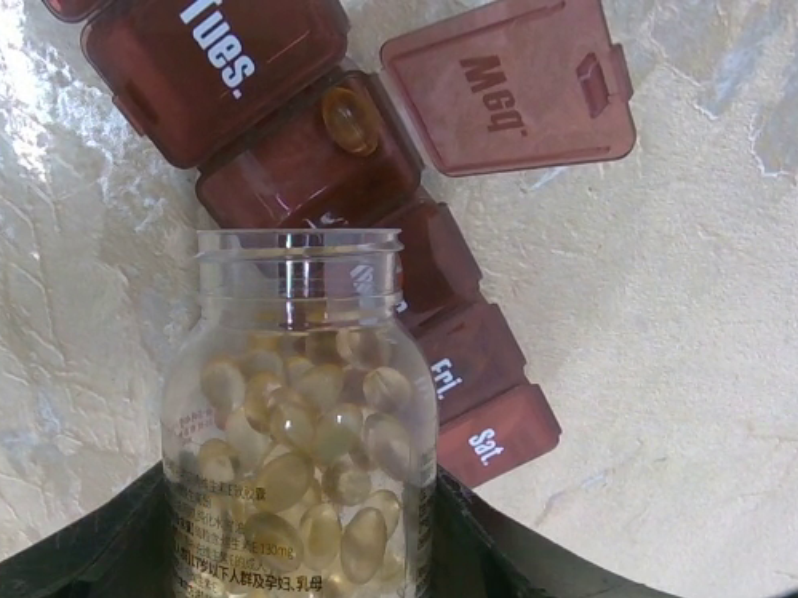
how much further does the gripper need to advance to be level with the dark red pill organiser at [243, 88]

0.027 meters

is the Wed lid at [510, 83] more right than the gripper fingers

Yes

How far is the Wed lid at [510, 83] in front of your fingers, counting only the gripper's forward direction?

0.018 meters

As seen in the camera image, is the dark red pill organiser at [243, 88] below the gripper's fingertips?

No

